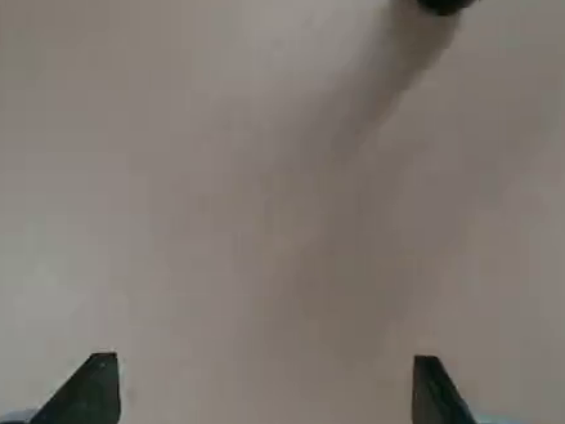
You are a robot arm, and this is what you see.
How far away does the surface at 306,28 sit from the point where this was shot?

It's roughly 559 millimeters from the lens.

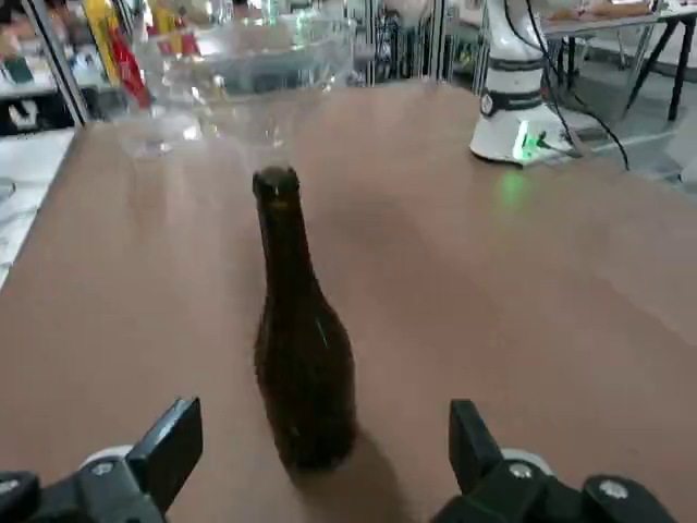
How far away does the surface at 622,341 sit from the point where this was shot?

It's roughly 516 millimeters from the lens.

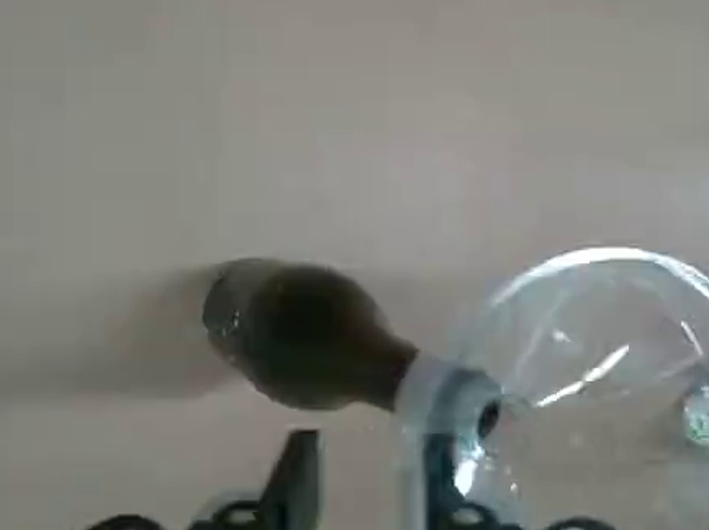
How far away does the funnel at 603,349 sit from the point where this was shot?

It's roughly 271 millimeters from the lens.

